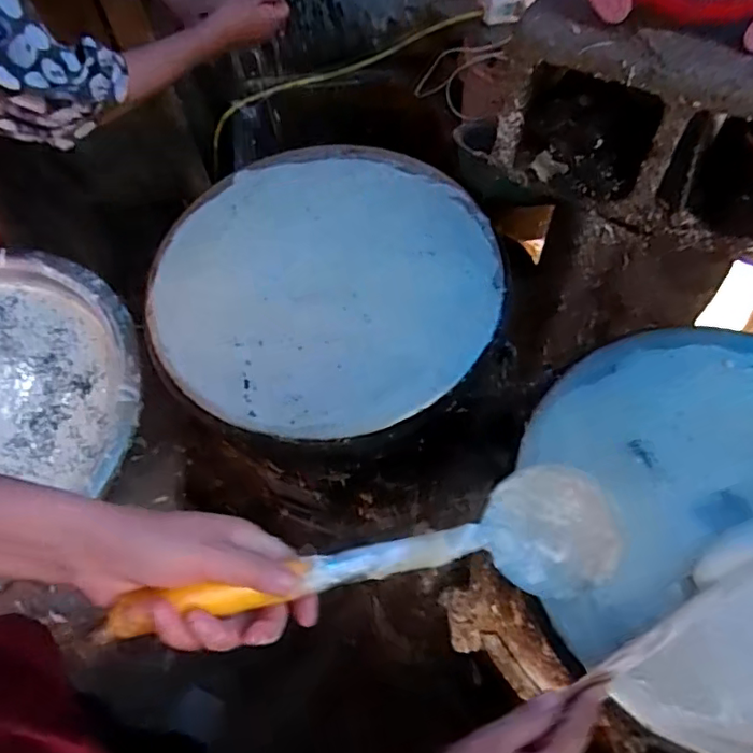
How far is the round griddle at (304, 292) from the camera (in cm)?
67.2
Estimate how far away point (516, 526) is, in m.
0.395
